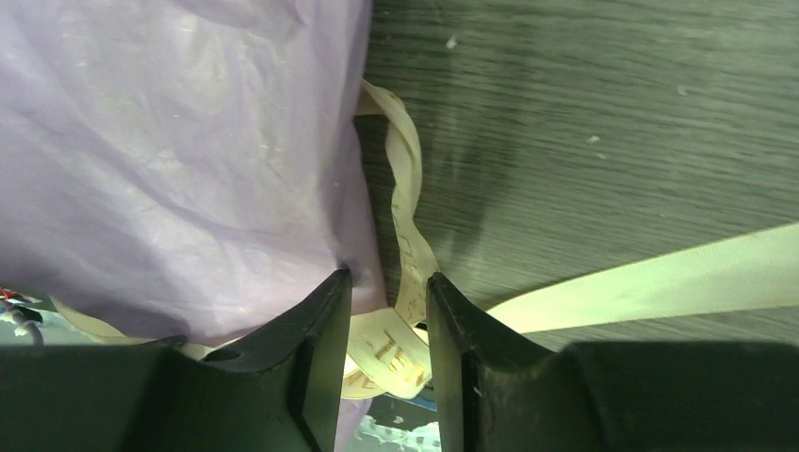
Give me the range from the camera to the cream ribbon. 12.9 centimetres.
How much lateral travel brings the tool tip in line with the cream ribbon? Right 11.2 centimetres.
